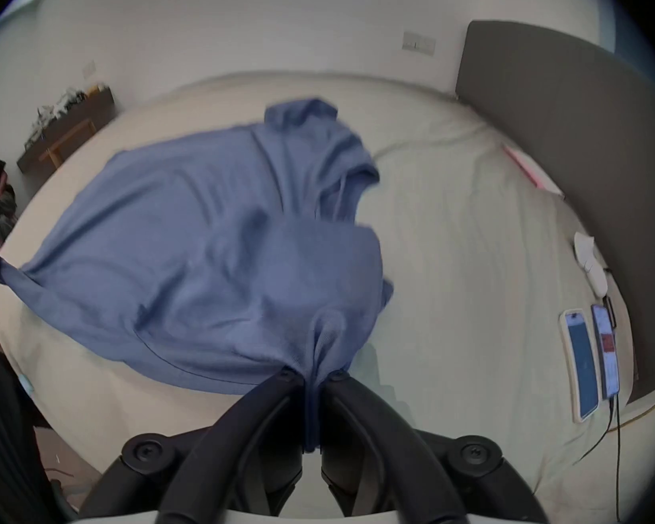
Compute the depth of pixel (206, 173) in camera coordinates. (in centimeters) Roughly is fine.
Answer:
30 cm
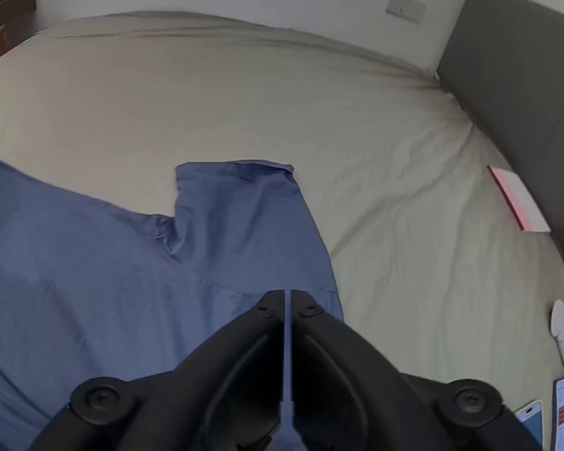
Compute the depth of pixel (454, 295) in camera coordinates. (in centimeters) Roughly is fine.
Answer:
31 cm
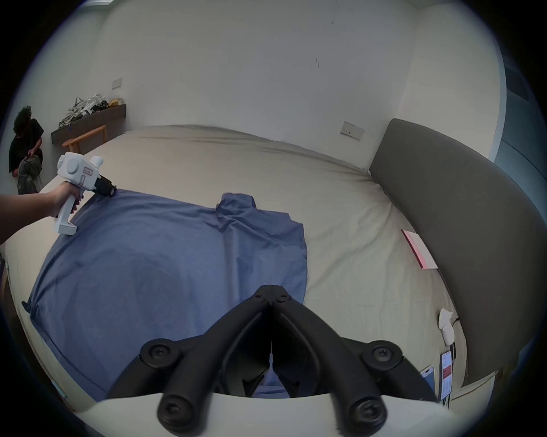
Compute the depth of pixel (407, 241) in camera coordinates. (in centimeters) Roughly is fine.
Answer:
52 cm
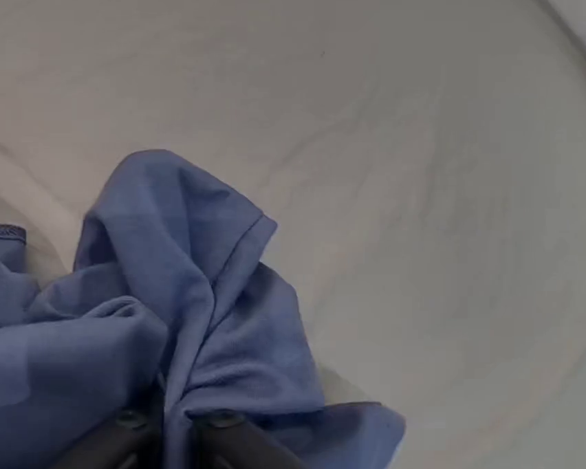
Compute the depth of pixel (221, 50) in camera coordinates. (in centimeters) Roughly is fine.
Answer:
16 cm
